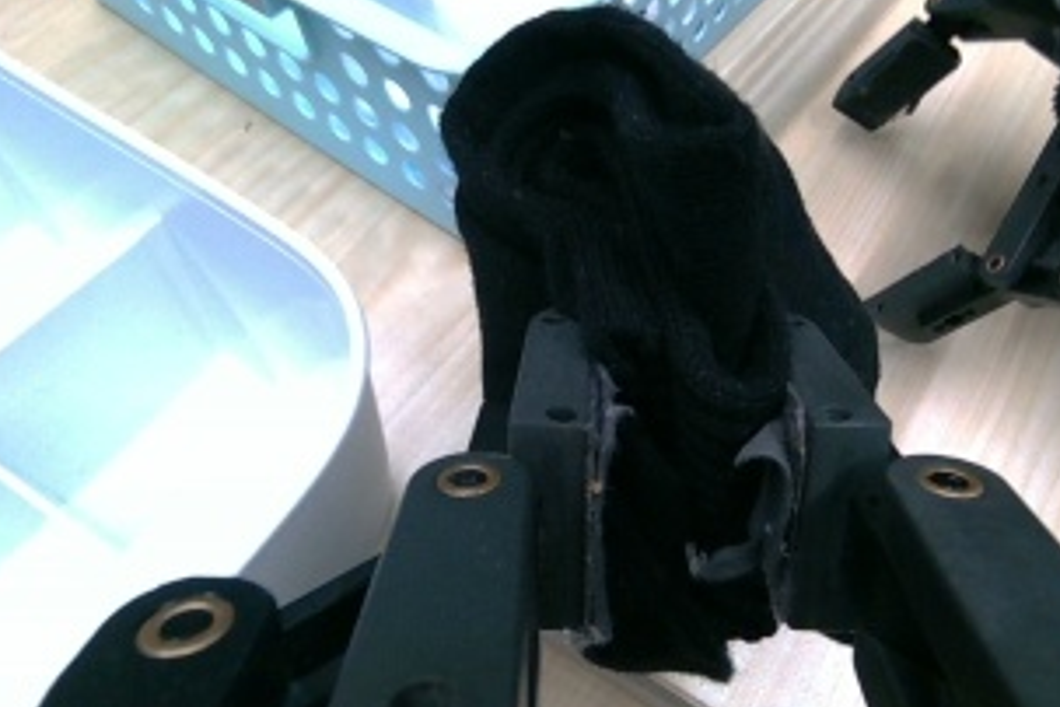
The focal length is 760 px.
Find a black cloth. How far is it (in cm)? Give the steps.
Position in the image: (634, 222)
Opposite edges: (539, 17), (748, 533)
Span in pixels = √((748 − 539)² + (533 − 17)²) = 557 px
Actual span ≈ 6.8 cm
Depth = focal length × actual span / span in pixels = 760 × 6.8 / 557 = 9.3 cm
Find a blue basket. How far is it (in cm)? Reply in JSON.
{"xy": [330, 61], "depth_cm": 20.9}
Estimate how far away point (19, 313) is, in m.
0.215
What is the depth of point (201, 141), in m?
0.254
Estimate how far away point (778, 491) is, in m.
0.085
